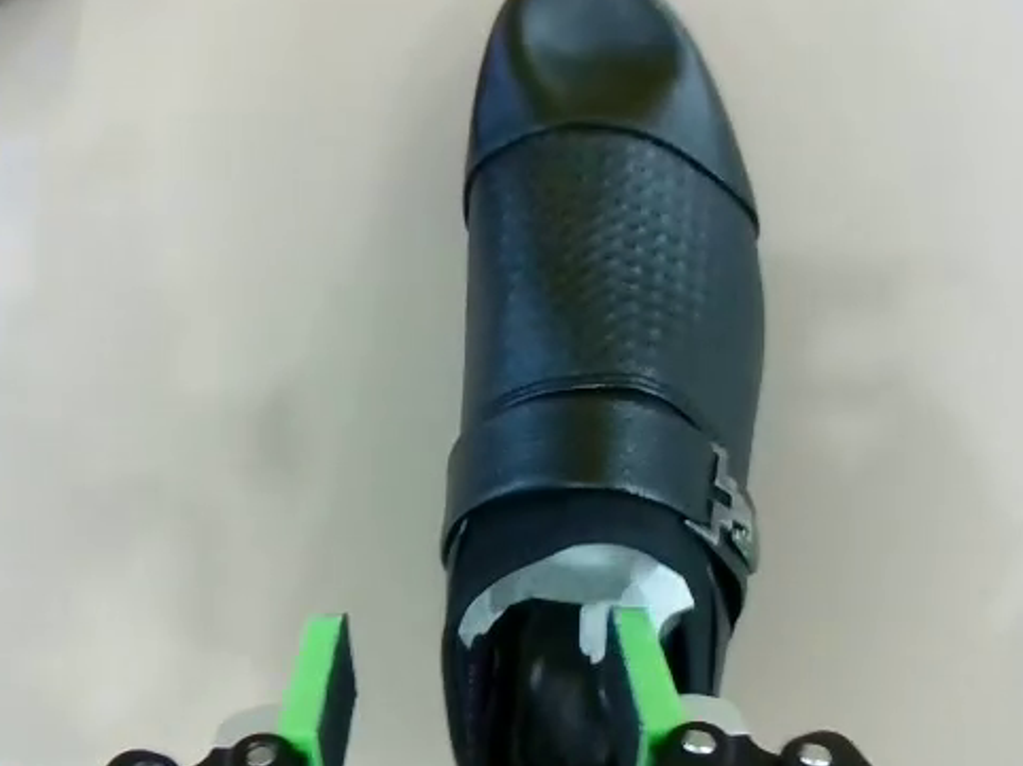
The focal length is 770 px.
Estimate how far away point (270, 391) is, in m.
0.269
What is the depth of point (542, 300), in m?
0.180
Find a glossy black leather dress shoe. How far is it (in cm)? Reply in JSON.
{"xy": [612, 338], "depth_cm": 17.3}
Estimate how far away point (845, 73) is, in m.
0.210
